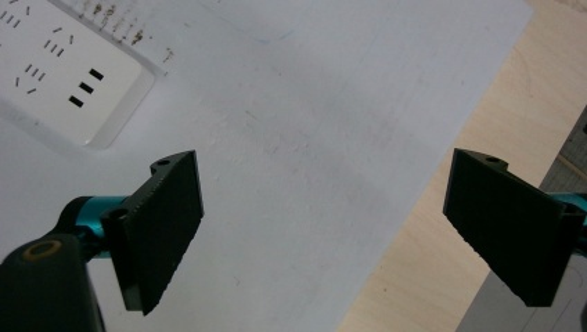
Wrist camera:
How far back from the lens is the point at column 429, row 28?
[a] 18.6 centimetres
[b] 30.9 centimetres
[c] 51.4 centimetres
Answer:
[b] 30.9 centimetres
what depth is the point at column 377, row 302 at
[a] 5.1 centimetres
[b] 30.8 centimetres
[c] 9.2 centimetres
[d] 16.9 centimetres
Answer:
[b] 30.8 centimetres
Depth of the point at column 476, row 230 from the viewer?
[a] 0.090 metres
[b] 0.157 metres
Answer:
[a] 0.090 metres
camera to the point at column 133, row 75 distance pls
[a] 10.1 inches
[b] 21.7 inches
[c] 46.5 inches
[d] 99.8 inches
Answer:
[a] 10.1 inches
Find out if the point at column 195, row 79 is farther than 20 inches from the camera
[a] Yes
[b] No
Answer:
[b] No
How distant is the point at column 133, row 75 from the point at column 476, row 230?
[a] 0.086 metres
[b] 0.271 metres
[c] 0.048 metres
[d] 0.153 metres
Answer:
[b] 0.271 metres
